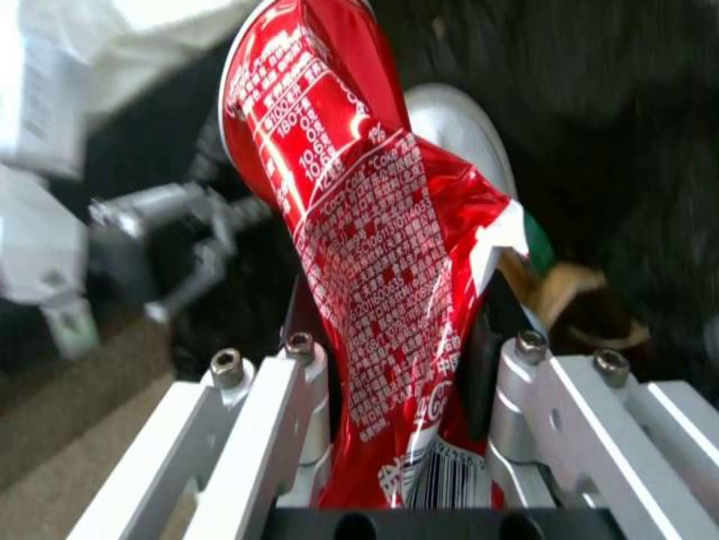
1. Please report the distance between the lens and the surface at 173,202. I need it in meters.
Somewhere near 0.209 meters.
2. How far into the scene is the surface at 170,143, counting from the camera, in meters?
It's 0.438 meters away.
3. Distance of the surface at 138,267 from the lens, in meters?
The camera is 0.200 meters from the surface at 138,267.
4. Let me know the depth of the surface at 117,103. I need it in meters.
Somewhere near 0.372 meters.
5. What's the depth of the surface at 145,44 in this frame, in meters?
0.328 meters, roughly.
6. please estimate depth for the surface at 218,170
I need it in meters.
Somewhere near 0.218 meters.
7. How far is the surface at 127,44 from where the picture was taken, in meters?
0.323 meters, roughly.
